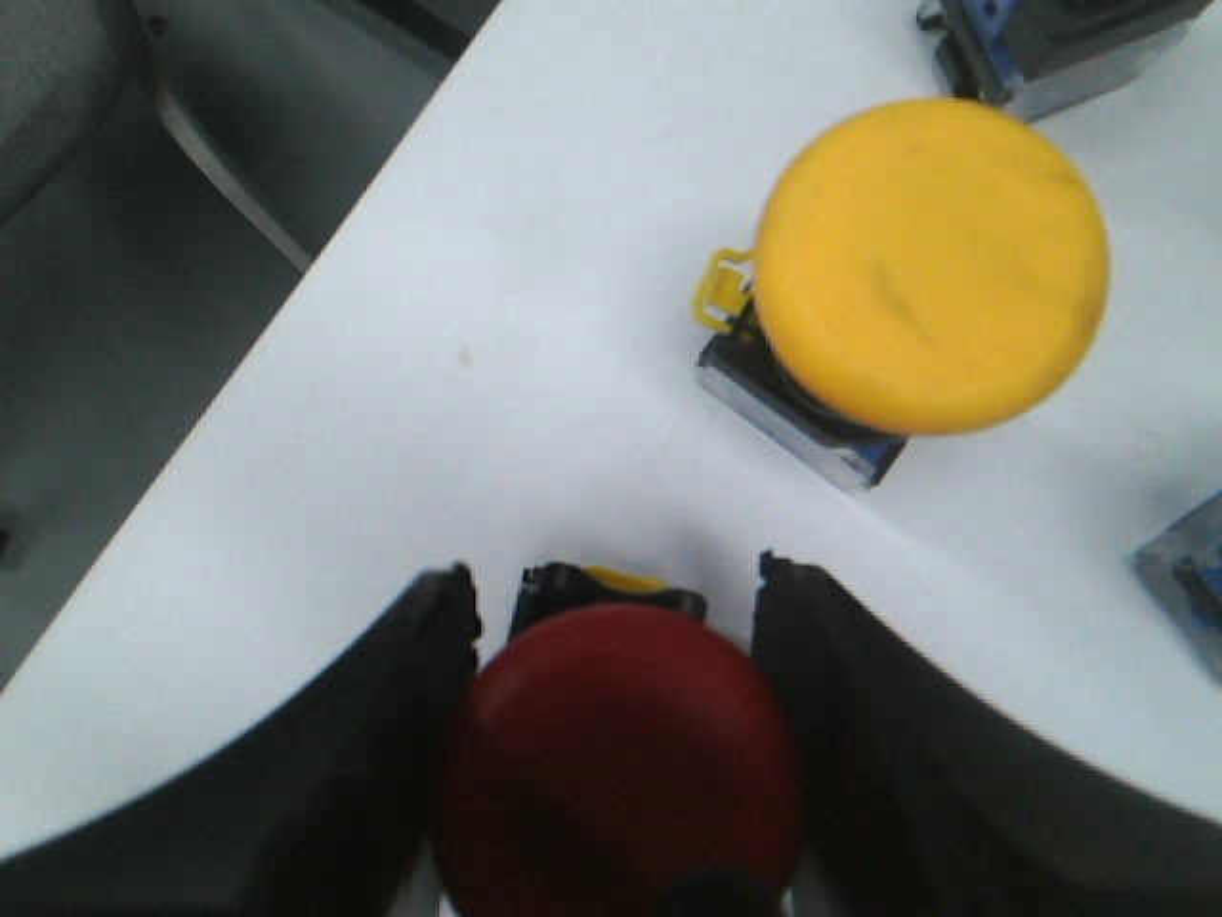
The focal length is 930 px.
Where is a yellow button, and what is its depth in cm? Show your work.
Pixel: (930, 249)
Opposite edges: (755, 266), (1106, 266)
Span in pixels = 1106 - 755 = 351 px
Actual span ≈ 3.7 cm
Distance from the camera = focal length * actual span / span in pixels = 930 * 3.7 / 351 = 9.8 cm
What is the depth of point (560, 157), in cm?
18.4
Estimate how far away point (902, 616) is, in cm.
16.9
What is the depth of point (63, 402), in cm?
95.8
